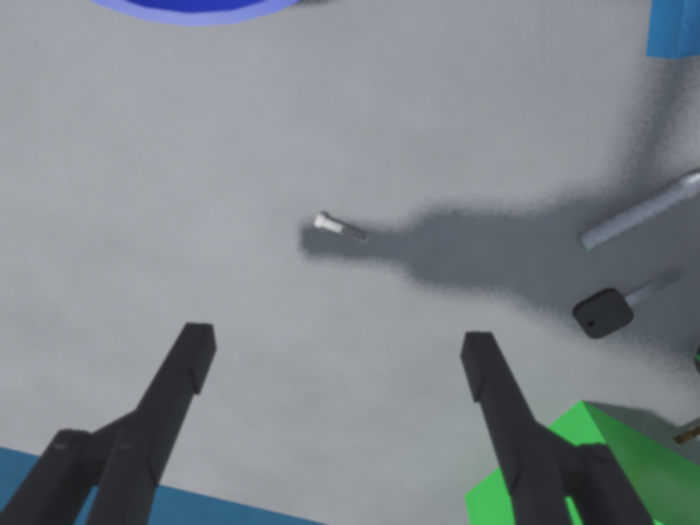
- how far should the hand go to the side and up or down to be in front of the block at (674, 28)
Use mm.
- Right 112 millimetres / up 87 millimetres.
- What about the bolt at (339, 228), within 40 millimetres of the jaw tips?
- No.
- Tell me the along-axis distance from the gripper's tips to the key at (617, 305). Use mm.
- 61 millimetres.
